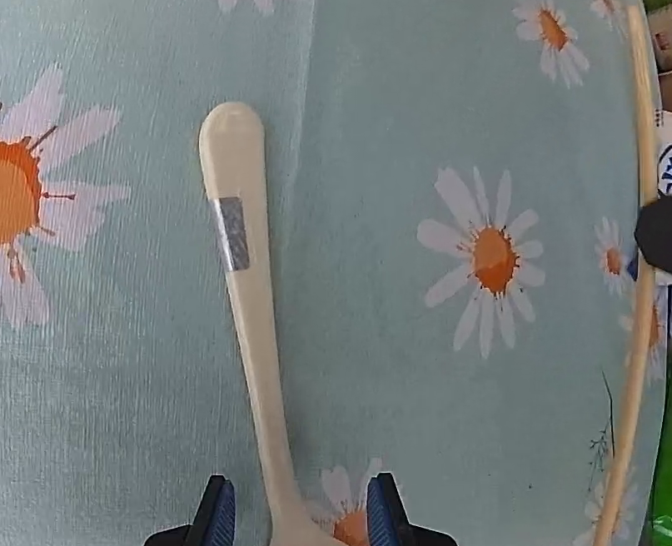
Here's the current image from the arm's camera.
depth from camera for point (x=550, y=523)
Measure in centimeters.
19.1 centimeters

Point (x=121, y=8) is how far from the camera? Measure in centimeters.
11.7 centimeters

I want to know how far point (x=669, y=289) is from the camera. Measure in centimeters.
26.4 centimeters

